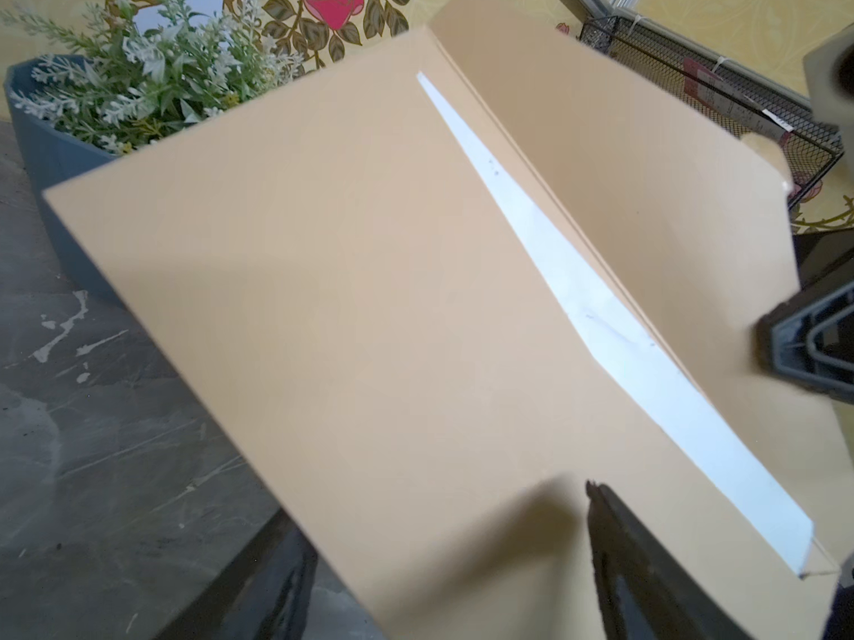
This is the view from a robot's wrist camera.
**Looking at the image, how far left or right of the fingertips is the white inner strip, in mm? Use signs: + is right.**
52

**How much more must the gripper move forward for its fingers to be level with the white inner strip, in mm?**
31

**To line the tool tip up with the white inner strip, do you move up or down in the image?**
up

